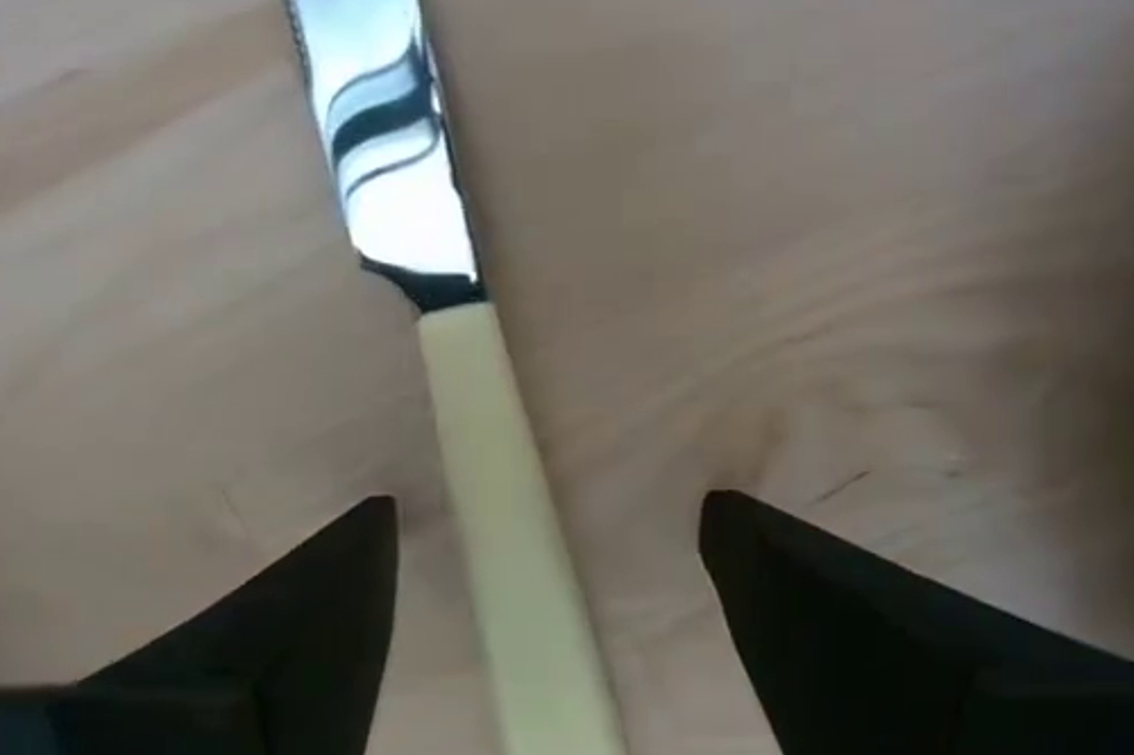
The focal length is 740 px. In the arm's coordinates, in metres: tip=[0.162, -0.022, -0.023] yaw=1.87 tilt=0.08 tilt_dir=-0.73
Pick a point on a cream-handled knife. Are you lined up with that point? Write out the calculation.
Cream-handled knife: at (481, 472)
Going straight down, the gripper lands at: (549, 516)
Offset right in the image ≈ -0.010 m
Offset up in the image ≈ 0.009 m
Image right, in the arm's axes = (cos(yaw), sin(yaw)) = (cos(1.87), sin(1.87)) = (-0.295, 0.956)
Image up, in the arm's axes = (-sin(yaw), cos(yaw)) = (-0.956, -0.295)
Move = offset right × image right + offset up × image up = -0.010 × (-0.295, 0.956) + 0.009 × (-0.956, -0.295) = (-0.006, -0.012) m
Goal = tip + move = (0.162, -0.022) + (-0.006, -0.012) = (0.156, -0.034) m
Distance to move = √((-0.006)² + (-0.012)²) = 0.013 m
Lined up (within 0.02 m)? 0.013 < 0.02, so yes
